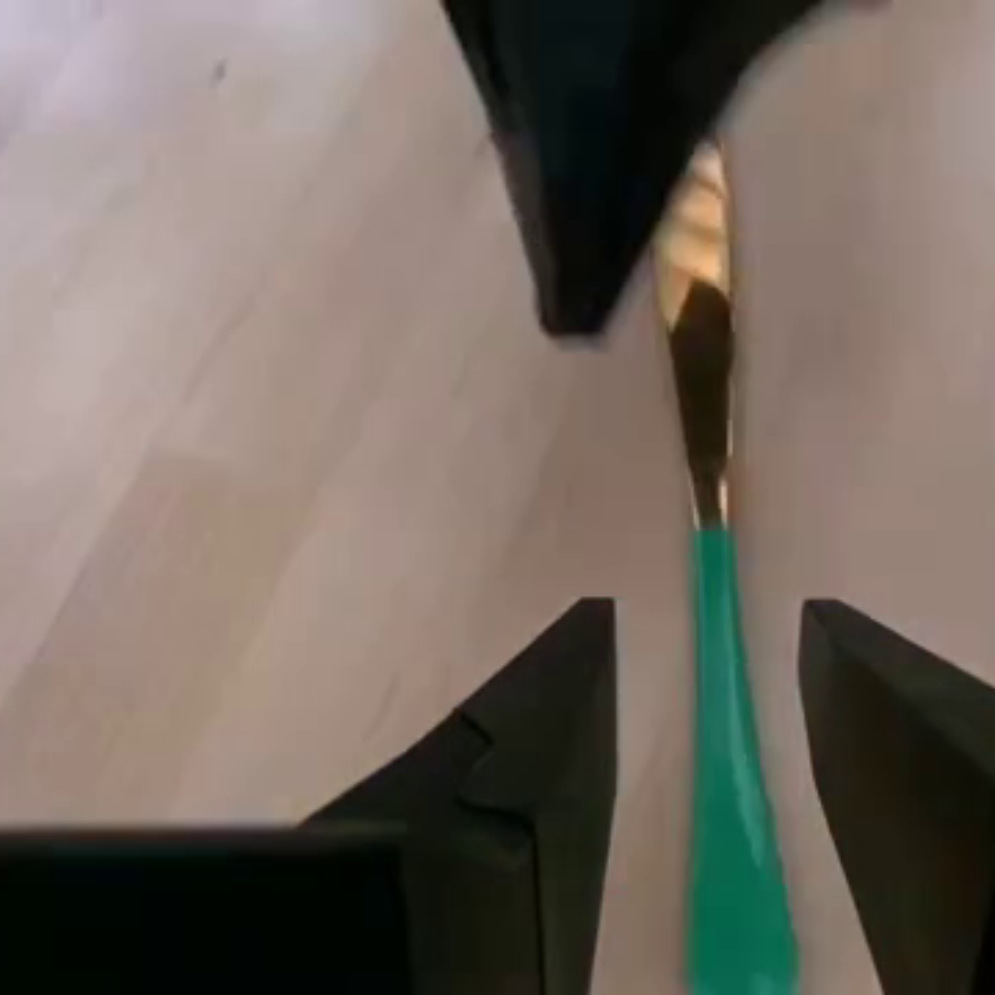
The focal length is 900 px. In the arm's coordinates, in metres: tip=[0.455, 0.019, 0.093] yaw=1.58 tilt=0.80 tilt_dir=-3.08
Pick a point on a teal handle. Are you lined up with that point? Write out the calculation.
Teal handle: at (717, 747)
Spot straight below the gripper: (693, 759)
Gap right in the picture ≈ 0.005 m
Gap up in the picture ≈ 0.002 m
Picture right, in the arm's axes = (cos(yaw), sin(yaw)) = (cos(1.58), sin(1.58)) = (-0.009, 1.000)
Picture up, in the arm's axes = (-sin(yaw), cos(yaw)) = (-1.000, -0.009)
Move = gap right * picture right + gap up * picture up = 0.005 * (-0.009, 1.000) + 0.002 * (-1.000, -0.009) = (-0.002, 0.005) m
Target = tip + move = (0.455, 0.019) + (-0.002, 0.005) = (0.453, 0.024) m
Distance to move = sqrt((-0.002)^2 + 0.005^2) = 0.005 m
Lined up (within 0.02 m)? 0.005 < 0.02, so yes
